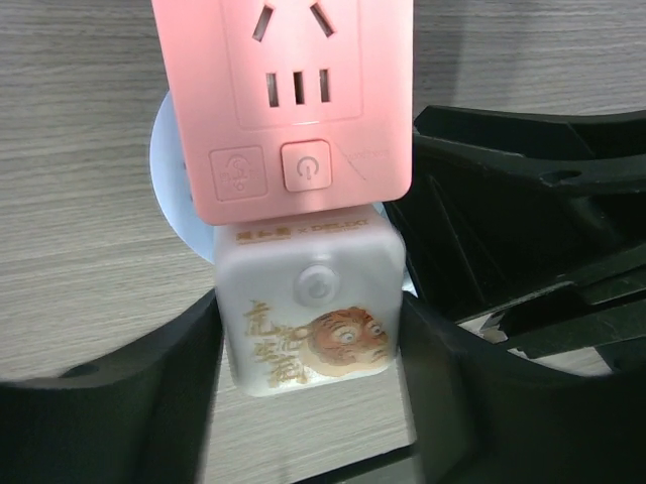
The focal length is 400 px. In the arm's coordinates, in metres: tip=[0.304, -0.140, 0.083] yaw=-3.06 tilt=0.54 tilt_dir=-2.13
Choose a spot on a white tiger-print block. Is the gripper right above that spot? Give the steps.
White tiger-print block: at (309, 301)
Spot straight below the gripper: (315, 292)
Gap right in the picture ≈ -0.012 m
Gap up in the picture ≈ 0.018 m (measured in the arm's xy plane; from this camera angle, the point appears below the landing spot)
Picture right, in the arm's axes = (cos(yaw), sin(yaw)) = (cos(-3.06), sin(-3.06)) = (-0.997, -0.082)
Picture up, in the arm's axes = (-sin(yaw), cos(yaw)) = (0.082, -0.997)
Move = gap right × picture right + gap up × picture up = -0.012 × (-0.997, -0.082) + 0.018 × (0.082, -0.997) = (0.013, -0.017) m
Target = tip + move = (0.304, -0.140) + (0.013, -0.017) = (0.317, -0.157) m
Distance to move = √(0.013² + (-0.017)²) = 0.021 m
Lined up (within 0.02 m)? 0.021 ≥ 0.02, so no
